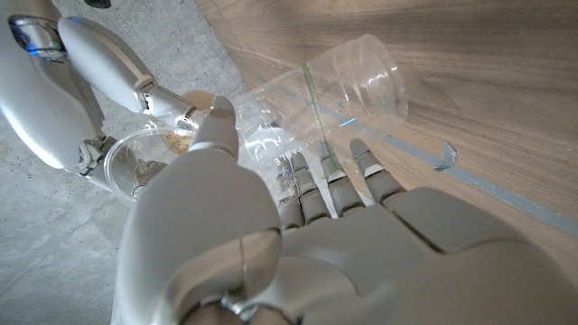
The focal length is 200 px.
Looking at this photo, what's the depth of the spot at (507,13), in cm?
11.4 cm
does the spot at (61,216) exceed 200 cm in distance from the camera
No
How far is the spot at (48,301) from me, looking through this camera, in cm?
89.8 cm
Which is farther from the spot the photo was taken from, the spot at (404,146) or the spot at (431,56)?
The spot at (404,146)
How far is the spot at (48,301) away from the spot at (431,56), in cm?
152.0 cm
